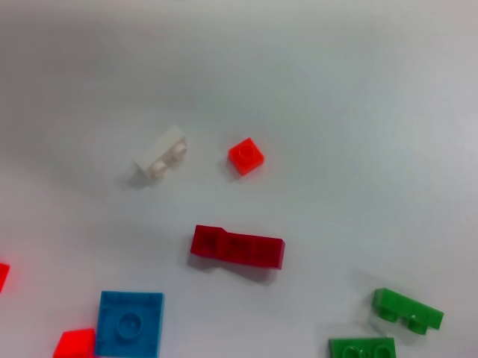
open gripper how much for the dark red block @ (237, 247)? Around 1.6 cm.
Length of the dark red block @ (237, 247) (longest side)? Around 4.9 cm.
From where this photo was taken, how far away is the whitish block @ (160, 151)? Around 25.6 cm.
